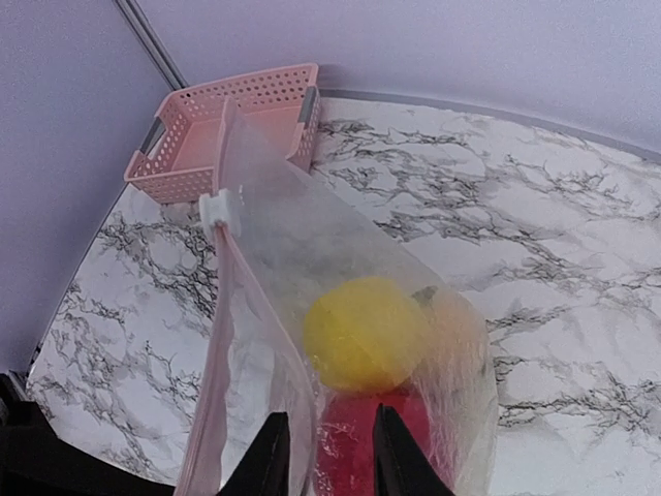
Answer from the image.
- point (x=619, y=341) depth (from camera): 292 mm
- range to point (x=197, y=116): 628 mm
- measured depth of point (x=109, y=374): 431 mm
- camera-to-point (x=244, y=105) distance: 595 mm
- distance camera to point (x=556, y=412): 283 mm
- point (x=391, y=17) range from camera: 440 mm
- depth of point (x=163, y=383): 407 mm
